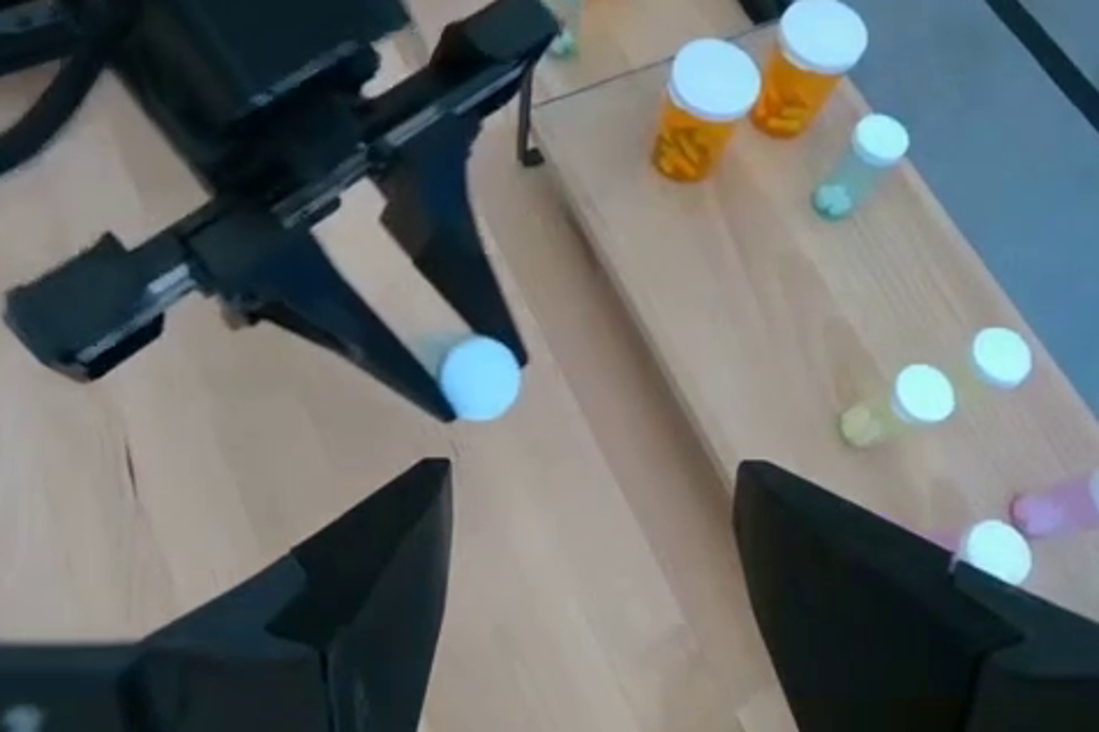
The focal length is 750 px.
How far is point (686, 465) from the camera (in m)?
0.419
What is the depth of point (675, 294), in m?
0.405
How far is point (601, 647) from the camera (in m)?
0.385
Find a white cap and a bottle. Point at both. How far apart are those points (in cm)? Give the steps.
White cap: pixel (823, 28), depth: about 38.7 cm
Bottle: pixel (878, 142), depth: about 37.0 cm
Difference in the image plane: about 6.7 cm
Depth difference = 38.7 - 37.0 = 1.7 cm
Distance = sqrt(difference in the image plane^2 + depth difference^2) = sqrt(6.7^2 + 1.7^2) = 6.9 cm
